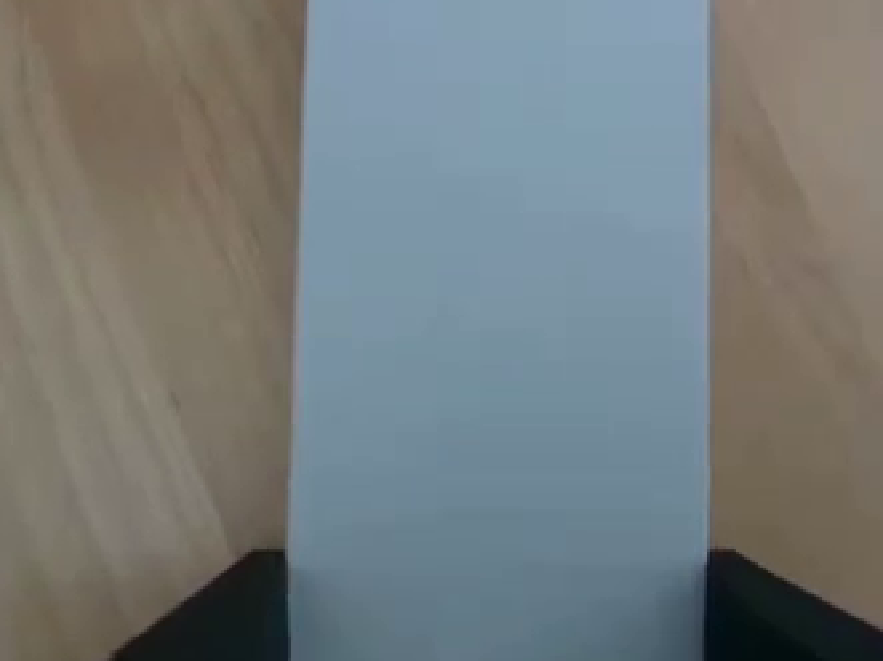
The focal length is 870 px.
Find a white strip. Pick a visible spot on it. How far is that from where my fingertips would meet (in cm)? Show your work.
Where the fingertips would meet: pixel (487, 585), depth ~ 10.9 cm
White strip: pixel (497, 537), depth ~ 10.3 cm
Forward = object depth - fingertip depth = 10.3 - 10.9 = -0.6 cm
Right of the fingertips ~ 0.1 cm
Down from the fingertips ~ -0.7 cm
Total distance = sqrt(forward**2 + right**2 + down**2) = sqrt((-0.6)**2 + 0.1**2 + (-0.7)**2) = 0.9 cm
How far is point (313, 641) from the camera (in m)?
0.10
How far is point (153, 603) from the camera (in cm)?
10.6
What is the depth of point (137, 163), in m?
0.11
